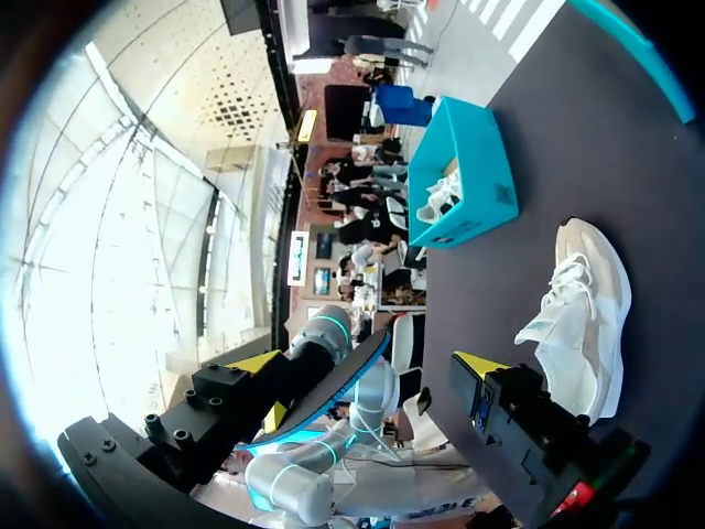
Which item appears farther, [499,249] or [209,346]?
[209,346]

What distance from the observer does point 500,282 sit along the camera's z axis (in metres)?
0.46

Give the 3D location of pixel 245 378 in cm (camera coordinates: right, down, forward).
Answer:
(-4.7, 4.1, 7.2)

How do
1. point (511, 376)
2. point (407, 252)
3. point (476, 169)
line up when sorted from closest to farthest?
point (511, 376) < point (476, 169) < point (407, 252)

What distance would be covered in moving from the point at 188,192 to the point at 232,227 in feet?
5.55

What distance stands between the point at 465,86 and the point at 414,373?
9.281ft

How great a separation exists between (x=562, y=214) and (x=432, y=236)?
364 mm

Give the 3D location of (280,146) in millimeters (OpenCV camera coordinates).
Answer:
(-2723, -3891, 6108)

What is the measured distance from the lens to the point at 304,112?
5.73 m

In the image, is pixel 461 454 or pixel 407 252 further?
pixel 407 252

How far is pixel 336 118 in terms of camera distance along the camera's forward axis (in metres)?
5.49

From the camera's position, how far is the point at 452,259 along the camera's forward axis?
2.380 feet

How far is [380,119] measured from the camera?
2723mm

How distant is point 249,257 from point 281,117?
14.298ft

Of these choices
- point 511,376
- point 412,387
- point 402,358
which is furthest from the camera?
point 412,387

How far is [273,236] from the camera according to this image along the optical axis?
6.76 metres

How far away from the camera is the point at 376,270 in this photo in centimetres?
275.3

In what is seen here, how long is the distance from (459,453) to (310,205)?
23.347 feet

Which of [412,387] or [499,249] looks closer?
[499,249]

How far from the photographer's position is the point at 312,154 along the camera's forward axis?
6.31 metres

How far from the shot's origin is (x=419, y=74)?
306.4cm

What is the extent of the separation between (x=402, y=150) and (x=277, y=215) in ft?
14.44

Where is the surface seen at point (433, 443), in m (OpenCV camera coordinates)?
(0.420, 1.106, 1.143)
